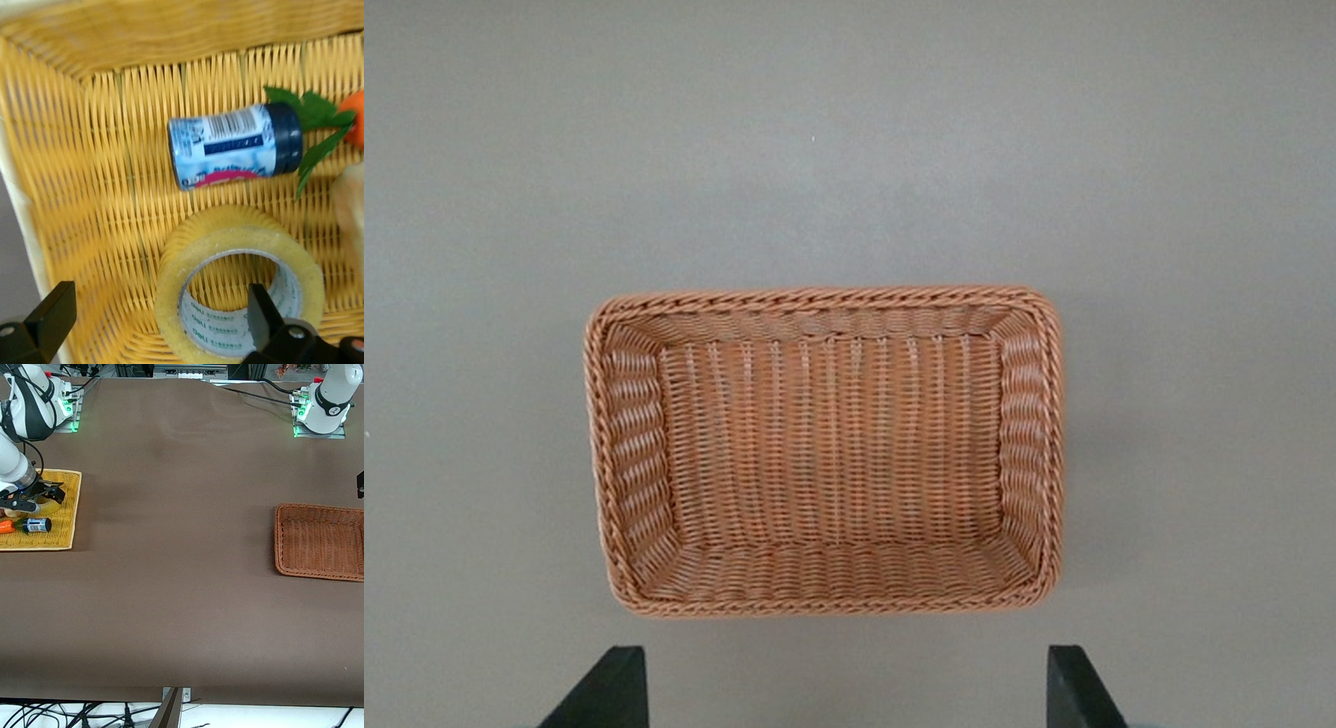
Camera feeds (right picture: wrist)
Q1. To reach the brown basket at (826,304), how far do I go left or right, up or down, forward or back? No need to be exact.
A1. left by 4 cm / up by 11 cm / forward by 32 cm

